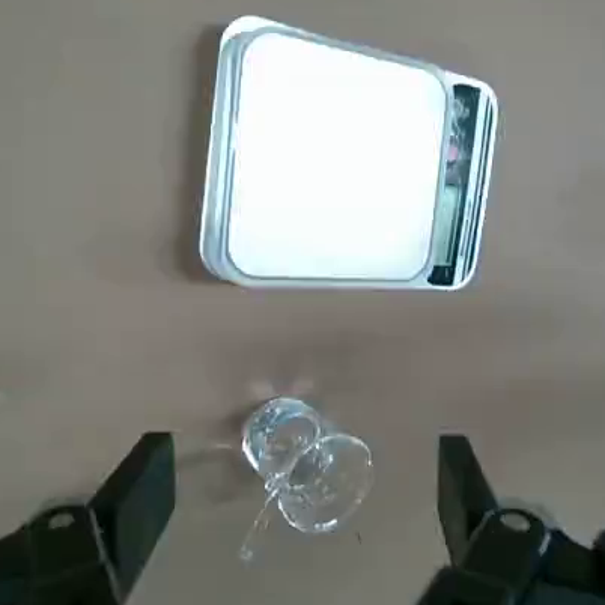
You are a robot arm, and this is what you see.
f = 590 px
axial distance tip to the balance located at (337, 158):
20 cm
